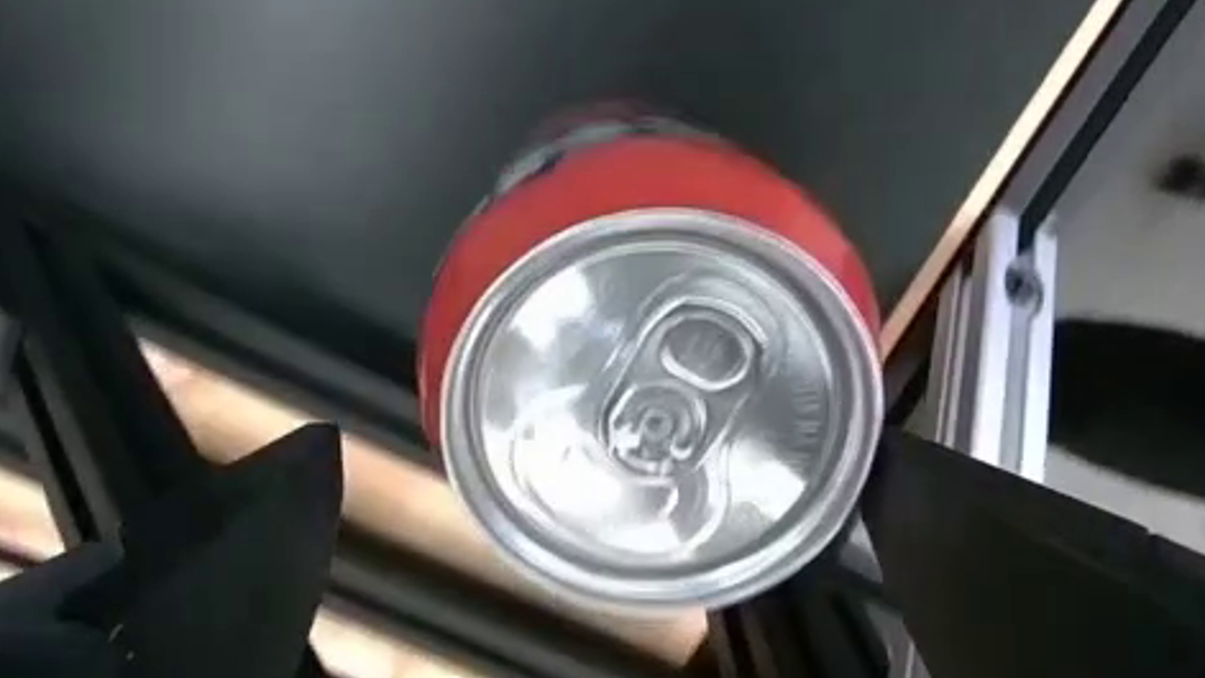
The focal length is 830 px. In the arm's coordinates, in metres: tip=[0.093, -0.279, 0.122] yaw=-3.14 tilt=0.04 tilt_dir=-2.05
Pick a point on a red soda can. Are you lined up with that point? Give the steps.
Red soda can: at (656, 400)
Where the gripper would land: (599, 459)
Gap right in the picture ≈ 0.006 m
Gap up in the picture ≈ 0.010 m
Picture right, in the arm's axes = (cos(yaw), sin(yaw)) = (cos(-3.14), sin(-3.14)) = (-1.000, -0.002)
Picture up, in the arm's axes = (-sin(yaw), cos(yaw)) = (0.002, -1.000)
Move = gap right × picture right + gap up × picture up = 0.006 × (-1.000, -0.002) + 0.010 × (0.002, -1.000) = (-0.006, -0.010) m
Target = tip + move = (0.093, -0.279) + (-0.006, -0.010) = (0.087, -0.289) m
Distance to move = √((-0.006)² + (-0.010)²) = 0.012 m
Lined up (within 0.02 m)? 0.012 < 0.02, so yes
